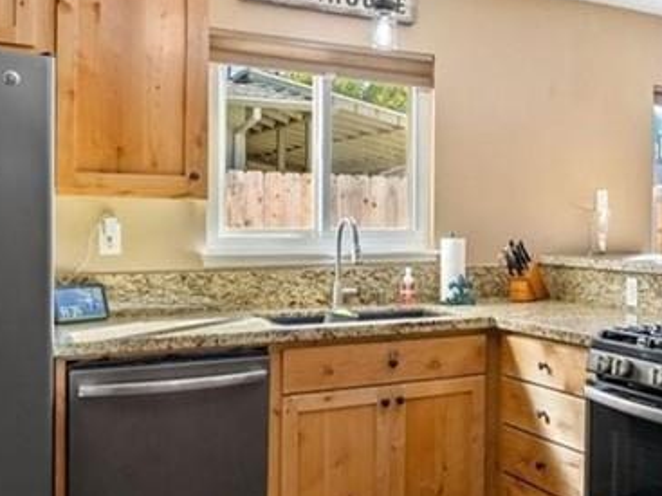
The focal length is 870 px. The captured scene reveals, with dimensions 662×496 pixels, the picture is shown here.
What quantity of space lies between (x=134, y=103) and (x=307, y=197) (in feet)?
2.98

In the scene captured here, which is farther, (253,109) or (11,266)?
(253,109)

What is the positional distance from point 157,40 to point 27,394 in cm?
133

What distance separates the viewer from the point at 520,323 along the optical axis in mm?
3184

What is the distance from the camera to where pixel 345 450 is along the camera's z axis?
10.5 ft

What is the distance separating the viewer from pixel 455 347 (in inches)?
131

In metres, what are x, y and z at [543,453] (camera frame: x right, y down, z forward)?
(0.77, 0.75, 3.07)

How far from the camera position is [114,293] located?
3612mm

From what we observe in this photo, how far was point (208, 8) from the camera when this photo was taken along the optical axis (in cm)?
347

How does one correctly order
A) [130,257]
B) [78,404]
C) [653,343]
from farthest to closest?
[130,257]
[78,404]
[653,343]

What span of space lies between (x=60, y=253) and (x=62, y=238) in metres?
0.05

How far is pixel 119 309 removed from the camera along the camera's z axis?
361 cm

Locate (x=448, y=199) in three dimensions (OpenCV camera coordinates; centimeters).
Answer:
(56, -23, 406)

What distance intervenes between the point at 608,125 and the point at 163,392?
2650mm

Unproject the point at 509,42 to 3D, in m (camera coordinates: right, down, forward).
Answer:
(0.87, -1.01, 4.18)

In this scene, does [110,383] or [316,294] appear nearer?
[110,383]

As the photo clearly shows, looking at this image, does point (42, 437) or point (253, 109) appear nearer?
point (42, 437)

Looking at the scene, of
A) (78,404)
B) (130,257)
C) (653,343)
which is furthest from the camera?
(130,257)

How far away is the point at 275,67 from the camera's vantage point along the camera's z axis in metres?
3.84

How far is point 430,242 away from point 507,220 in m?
0.42

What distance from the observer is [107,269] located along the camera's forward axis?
3.64 meters

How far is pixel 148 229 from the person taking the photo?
145 inches

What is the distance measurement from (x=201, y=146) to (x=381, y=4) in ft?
3.09
